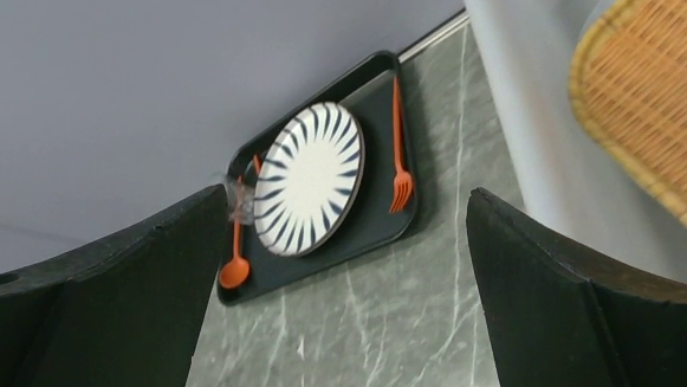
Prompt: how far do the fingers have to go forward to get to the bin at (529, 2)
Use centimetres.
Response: 26.8 centimetres

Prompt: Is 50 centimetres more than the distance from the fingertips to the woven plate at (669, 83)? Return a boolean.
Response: True

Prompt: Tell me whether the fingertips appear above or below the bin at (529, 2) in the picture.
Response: Below

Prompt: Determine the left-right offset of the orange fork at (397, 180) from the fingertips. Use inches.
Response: Right by 1.7 inches

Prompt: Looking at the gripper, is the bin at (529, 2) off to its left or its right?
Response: Right

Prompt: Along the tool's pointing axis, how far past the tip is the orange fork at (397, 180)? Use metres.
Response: 0.198 metres

